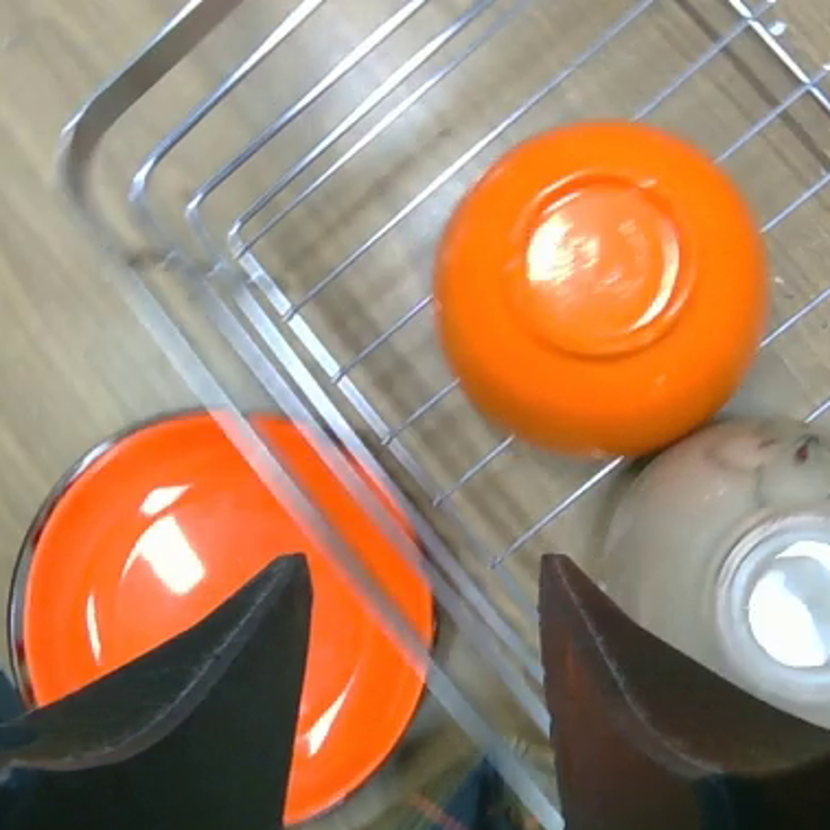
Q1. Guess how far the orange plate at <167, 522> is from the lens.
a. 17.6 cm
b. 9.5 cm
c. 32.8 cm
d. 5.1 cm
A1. c.

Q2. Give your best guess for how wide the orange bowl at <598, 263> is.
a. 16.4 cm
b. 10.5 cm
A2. b.

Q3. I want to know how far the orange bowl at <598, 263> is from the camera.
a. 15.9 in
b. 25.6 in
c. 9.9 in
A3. c.

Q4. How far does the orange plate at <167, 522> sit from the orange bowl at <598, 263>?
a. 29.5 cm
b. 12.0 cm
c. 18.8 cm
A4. c.

